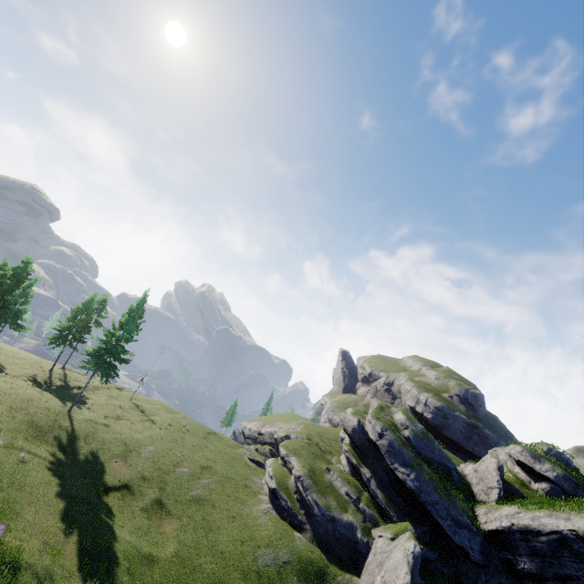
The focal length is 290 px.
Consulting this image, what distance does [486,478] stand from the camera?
3056cm

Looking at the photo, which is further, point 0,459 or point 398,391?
point 398,391

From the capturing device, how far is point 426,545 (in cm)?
2786

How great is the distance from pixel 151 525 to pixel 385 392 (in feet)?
168

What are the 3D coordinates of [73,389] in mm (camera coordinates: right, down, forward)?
(-31551, 14030, 42156)

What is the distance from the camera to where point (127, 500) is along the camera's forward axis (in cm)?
2580

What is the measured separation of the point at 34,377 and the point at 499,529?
184 feet

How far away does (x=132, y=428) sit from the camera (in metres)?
37.5

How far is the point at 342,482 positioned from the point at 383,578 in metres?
10.3

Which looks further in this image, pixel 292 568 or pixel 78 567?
pixel 292 568

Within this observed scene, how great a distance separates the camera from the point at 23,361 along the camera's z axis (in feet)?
142

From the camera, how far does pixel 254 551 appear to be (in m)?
25.7

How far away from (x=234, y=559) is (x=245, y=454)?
68.5 ft

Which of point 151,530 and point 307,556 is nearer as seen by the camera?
point 151,530

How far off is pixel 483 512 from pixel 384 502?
916 centimetres

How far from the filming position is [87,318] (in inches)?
1802

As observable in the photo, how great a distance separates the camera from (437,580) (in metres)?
26.1

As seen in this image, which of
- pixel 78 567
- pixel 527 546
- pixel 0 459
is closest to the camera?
pixel 78 567

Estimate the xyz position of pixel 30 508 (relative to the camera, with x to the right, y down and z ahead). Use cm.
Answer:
(-1687, 1399, 1884)

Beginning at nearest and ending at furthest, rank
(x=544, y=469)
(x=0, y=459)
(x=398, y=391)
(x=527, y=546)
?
1. (x=0, y=459)
2. (x=527, y=546)
3. (x=544, y=469)
4. (x=398, y=391)

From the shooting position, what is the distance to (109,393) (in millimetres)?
46250

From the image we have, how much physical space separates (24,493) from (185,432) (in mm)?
25124

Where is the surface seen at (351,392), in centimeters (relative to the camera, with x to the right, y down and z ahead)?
(1434, 2419, 7006)
